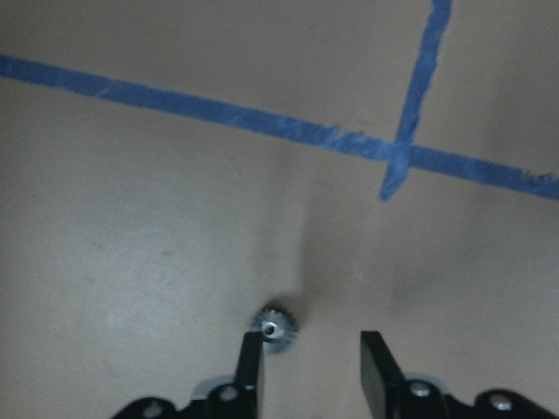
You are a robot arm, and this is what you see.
the spot at column 429, row 310 observed depth ... 7.5 inches
the spot at column 89, row 166–the spot at column 185, row 175 distance ... 1.8 inches
the spot at column 379, row 366 distance from viewpoint ... 5.0 inches
measured distance the spot at column 34, row 254 to the spot at column 379, row 366 ... 6.7 inches
distance between the spot at column 429, row 310 and the spot at column 132, row 273 ... 5.6 inches
camera depth of the spot at column 132, row 273 ... 7.7 inches
the spot at column 534, row 127 z-depth ... 7.1 inches
